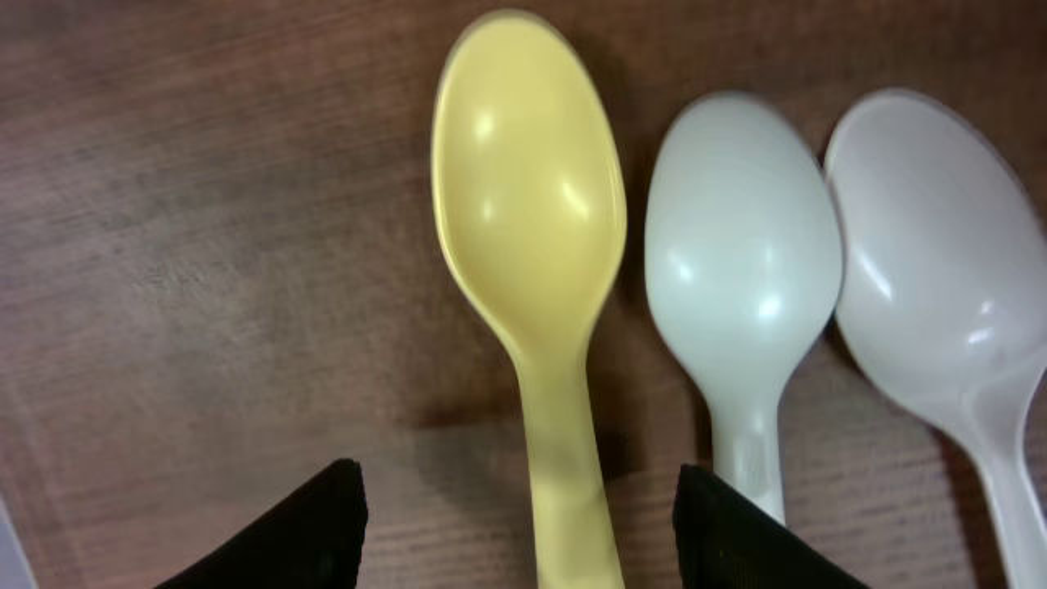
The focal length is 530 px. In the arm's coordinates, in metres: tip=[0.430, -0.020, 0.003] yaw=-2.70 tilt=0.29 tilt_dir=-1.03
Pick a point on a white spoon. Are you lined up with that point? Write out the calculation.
White spoon: at (743, 231)
Spot straight below the gripper: (519, 466)
Error right in the image ≈ 0.037 m
Error up in the image ≈ 0.046 m
Image right, in the arm's axes = (cos(yaw), sin(yaw)) = (cos(-2.70), sin(-2.70)) = (-0.904, -0.427)
Image up, in the arm's axes = (-sin(yaw), cos(yaw)) = (0.427, -0.904)
Move = error right · image right + error up · image up = 0.037 · (-0.904, -0.427) + 0.046 · (0.427, -0.904) = (-0.014, -0.057) m
Goal = tip + move = (0.430, -0.020) + (-0.014, -0.057) = (0.416, -0.077) m
Distance to move = √((-0.014)² + (-0.057)²) = 0.059 m
Lined up (within 0.02 m)? 0.059 ≥ 0.02, so no
